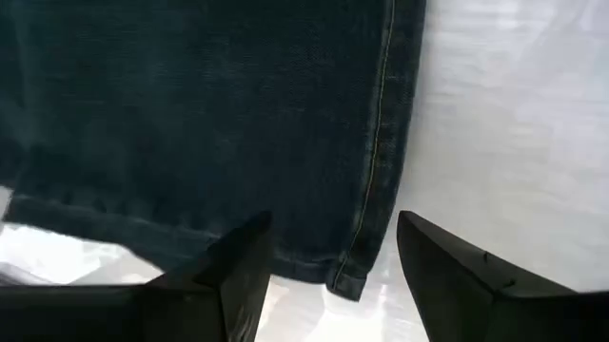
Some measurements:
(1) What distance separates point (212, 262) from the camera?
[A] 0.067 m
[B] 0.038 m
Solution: [A]
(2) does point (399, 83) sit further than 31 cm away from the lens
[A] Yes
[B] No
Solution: [B]
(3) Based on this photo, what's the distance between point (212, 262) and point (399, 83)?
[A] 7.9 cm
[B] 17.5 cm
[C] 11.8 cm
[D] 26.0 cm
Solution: [C]
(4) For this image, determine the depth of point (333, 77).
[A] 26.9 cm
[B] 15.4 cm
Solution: [B]
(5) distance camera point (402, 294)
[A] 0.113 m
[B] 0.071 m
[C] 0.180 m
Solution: [C]
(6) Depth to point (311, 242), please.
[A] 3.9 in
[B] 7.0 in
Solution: [B]
